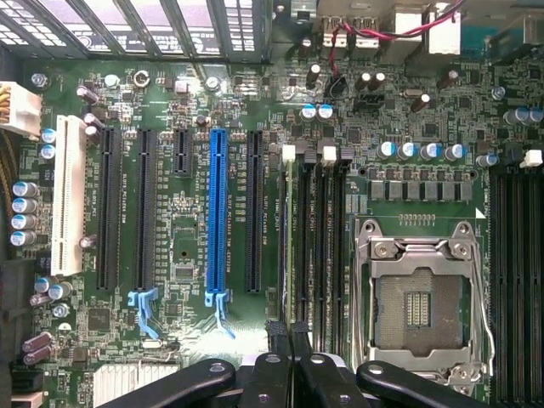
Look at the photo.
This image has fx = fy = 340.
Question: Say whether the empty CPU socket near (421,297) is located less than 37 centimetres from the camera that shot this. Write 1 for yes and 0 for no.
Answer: 1

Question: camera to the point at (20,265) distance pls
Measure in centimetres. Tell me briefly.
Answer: Depth: 17.5 centimetres.

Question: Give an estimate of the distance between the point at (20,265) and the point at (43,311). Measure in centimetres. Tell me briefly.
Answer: Looks like 3.1 centimetres.

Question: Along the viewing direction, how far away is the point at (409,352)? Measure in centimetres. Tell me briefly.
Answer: The point at (409,352) sits about 18.8 centimetres away.

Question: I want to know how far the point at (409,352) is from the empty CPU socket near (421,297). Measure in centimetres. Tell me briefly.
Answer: The distance is about 3.1 centimetres.

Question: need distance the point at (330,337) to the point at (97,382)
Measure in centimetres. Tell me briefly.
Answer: Just about 13.0 centimetres.

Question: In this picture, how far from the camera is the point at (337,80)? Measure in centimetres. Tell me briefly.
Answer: About 18.2 centimetres.

